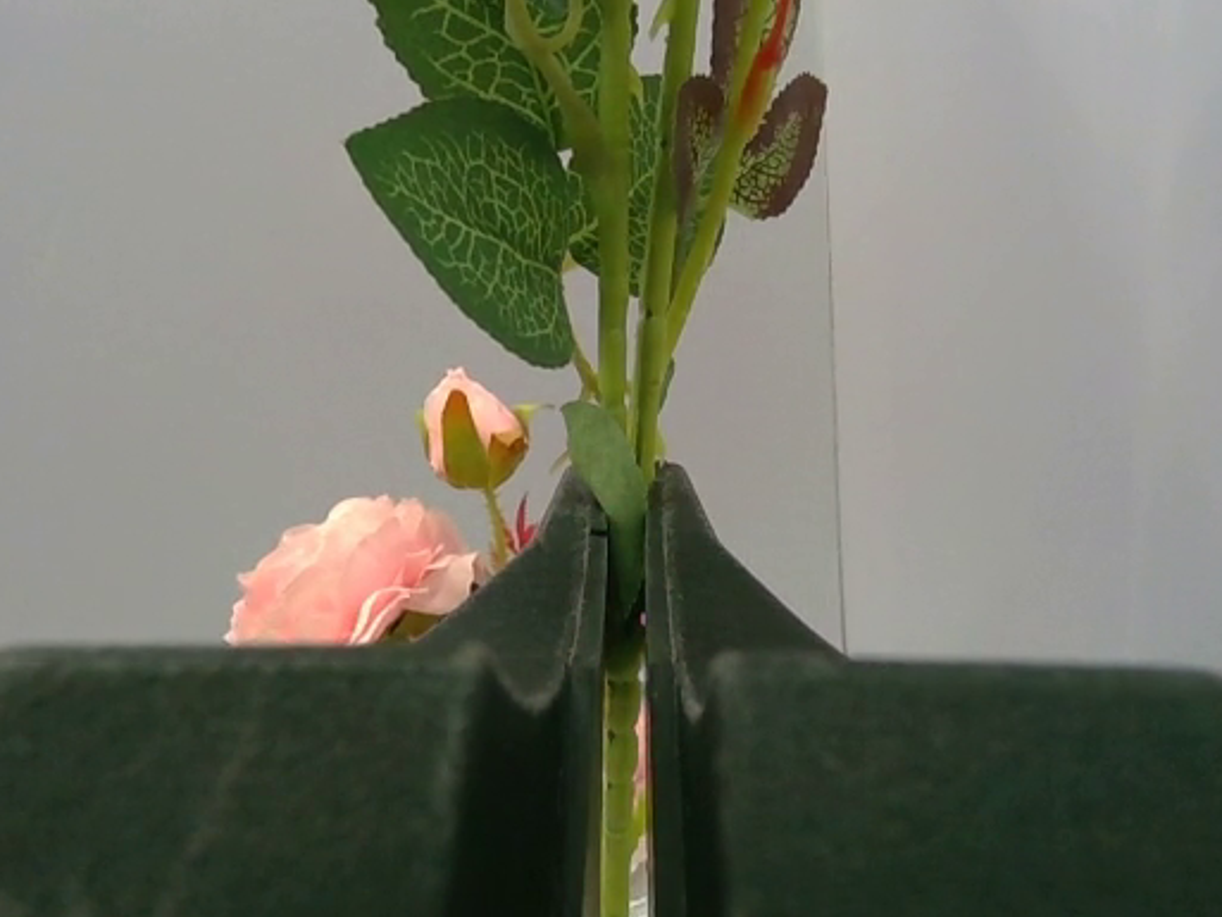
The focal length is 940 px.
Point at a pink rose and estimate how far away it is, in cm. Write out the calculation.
Position in the image: (387, 558)
Edges: (253, 570), (475, 570)
Apparent span = 475 - 253 = 222 px
True span ~ 5.8 cm
Depth = focal length * true span / apparent span = 940 * 5.8 / 222 = 24.6 cm
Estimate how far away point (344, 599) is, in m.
0.233
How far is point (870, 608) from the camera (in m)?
0.617
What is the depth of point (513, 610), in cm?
8.8
